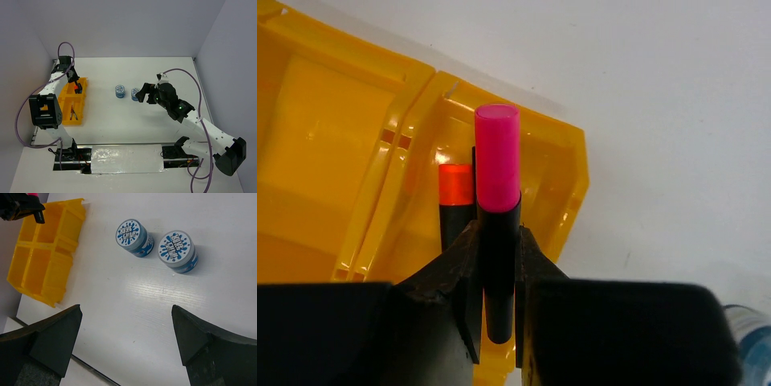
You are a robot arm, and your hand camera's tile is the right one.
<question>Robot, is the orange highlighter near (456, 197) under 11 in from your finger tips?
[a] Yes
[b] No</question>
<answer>a</answer>
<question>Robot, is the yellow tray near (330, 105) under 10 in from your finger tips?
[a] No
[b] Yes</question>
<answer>b</answer>
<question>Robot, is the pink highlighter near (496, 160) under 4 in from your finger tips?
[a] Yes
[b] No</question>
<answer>a</answer>
